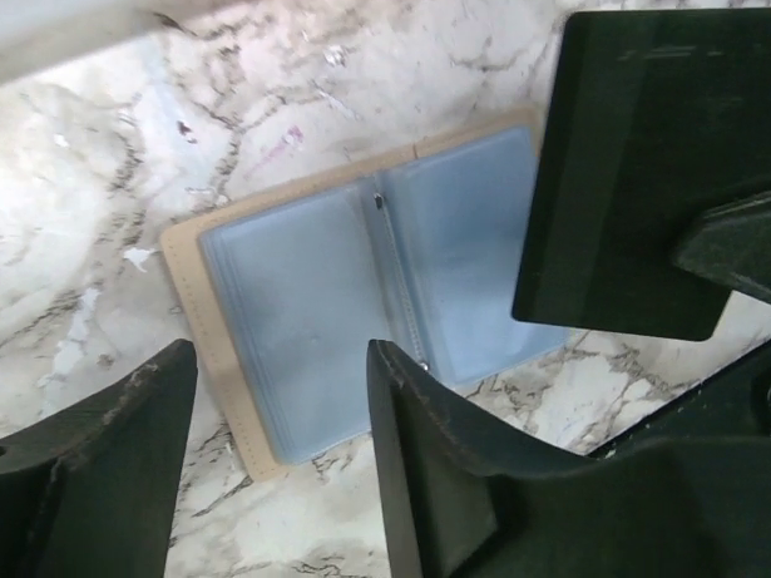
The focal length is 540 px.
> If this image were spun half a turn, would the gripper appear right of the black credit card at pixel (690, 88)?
Yes
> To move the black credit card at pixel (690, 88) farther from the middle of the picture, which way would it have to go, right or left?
Right
